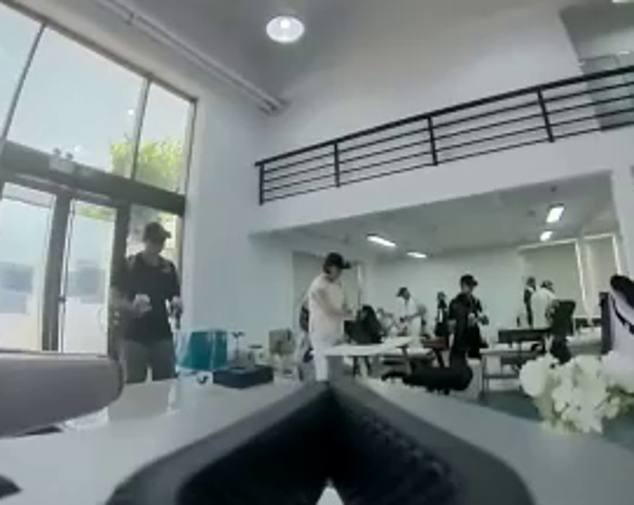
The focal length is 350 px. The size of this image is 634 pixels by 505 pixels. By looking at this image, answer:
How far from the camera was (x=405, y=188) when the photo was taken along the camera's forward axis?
4.553 meters

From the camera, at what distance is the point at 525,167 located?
3715 mm

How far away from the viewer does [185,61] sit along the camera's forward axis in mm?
4842

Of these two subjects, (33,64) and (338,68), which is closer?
(33,64)

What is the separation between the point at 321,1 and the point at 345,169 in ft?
9.554

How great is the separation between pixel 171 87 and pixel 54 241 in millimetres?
2923

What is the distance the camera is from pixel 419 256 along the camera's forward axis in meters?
7.611

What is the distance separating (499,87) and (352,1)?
114.07 inches

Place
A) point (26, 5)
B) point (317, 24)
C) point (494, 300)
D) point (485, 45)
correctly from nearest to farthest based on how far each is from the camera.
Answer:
point (26, 5), point (485, 45), point (317, 24), point (494, 300)

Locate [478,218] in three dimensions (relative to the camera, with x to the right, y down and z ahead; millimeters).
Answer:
(2455, -485, 5049)

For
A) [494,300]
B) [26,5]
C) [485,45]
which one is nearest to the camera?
[26,5]

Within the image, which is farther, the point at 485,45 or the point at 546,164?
the point at 485,45

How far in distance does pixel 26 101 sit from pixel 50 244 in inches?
66.13

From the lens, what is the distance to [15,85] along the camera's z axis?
3070mm

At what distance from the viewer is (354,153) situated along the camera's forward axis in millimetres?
5168

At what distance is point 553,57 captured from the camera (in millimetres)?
3670

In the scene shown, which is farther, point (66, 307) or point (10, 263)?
point (66, 307)

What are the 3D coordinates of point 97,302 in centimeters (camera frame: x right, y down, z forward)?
(-266.2, 65.5, 393.8)

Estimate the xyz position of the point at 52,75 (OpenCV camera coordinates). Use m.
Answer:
(-3.279, -2.072, 3.436)

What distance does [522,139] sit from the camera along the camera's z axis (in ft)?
12.735

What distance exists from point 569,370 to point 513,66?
500.4 centimetres

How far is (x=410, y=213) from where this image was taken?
4.867 meters

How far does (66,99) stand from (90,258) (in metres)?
1.999
